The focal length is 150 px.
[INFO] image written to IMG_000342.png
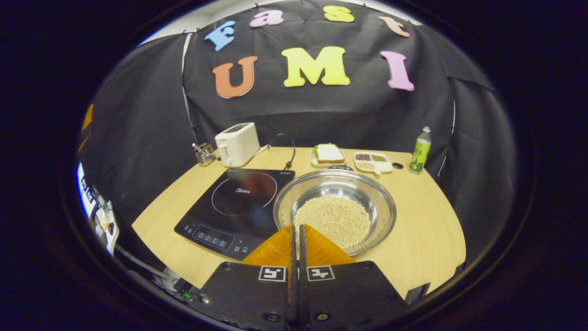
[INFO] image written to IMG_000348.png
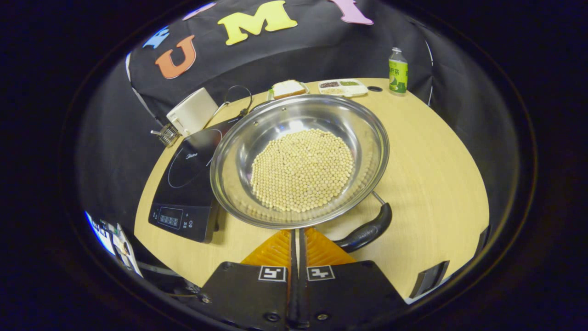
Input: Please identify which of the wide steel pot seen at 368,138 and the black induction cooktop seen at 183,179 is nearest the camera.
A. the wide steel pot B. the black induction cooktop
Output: A.
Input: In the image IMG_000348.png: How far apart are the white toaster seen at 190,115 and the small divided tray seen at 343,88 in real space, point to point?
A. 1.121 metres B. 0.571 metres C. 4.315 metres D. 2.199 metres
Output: B.
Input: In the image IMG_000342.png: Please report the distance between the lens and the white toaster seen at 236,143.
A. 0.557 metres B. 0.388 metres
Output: A.
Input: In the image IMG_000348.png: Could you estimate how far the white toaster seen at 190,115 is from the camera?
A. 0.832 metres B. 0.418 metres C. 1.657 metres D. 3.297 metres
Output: B.
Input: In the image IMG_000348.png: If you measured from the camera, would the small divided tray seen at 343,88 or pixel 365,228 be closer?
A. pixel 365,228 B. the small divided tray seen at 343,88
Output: A.
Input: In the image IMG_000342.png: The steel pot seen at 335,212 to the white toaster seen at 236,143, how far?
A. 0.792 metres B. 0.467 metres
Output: B.
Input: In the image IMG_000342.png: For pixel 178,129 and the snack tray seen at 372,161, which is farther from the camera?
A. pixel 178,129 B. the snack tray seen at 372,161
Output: A.
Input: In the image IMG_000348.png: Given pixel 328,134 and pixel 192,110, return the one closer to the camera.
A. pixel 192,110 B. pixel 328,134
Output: B.
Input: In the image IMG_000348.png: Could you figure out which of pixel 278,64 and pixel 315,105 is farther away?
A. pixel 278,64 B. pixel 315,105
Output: A.
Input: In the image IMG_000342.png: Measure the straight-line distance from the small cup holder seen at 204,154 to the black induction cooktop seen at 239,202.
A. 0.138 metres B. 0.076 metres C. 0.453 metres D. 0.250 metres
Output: C.
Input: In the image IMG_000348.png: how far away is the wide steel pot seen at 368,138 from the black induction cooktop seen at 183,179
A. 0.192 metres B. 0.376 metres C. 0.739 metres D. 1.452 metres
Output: B.
